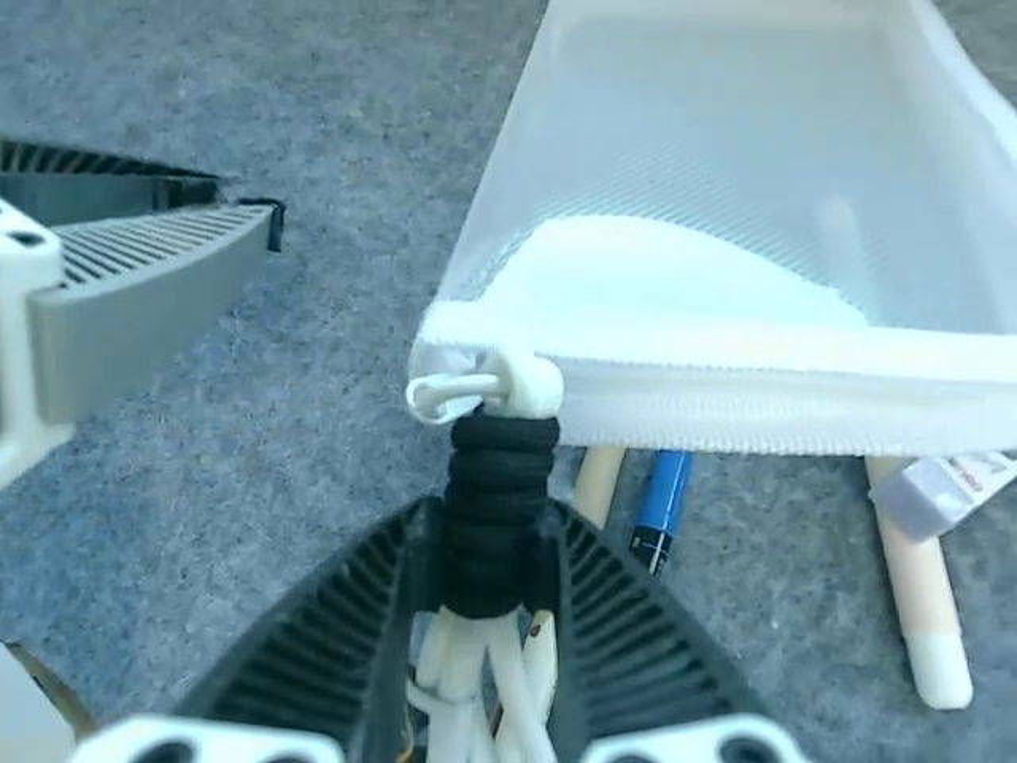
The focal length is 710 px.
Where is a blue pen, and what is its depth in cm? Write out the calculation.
Position in the image: (660, 506)
Endpoints: (638, 505), (679, 515)
Apparent span = sqrt((679 - 638)^2 + (515 - 505)^2) = 42 px
Real span ≈ 1.0 cm
Depth = focal length * real span / apparent span = 710 * 1.0 / 42 = 16.9 cm
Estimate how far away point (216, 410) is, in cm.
23.9
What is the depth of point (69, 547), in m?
0.226
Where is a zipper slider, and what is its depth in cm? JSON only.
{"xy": [475, 387], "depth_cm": 12.6}
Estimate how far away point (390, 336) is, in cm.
24.0
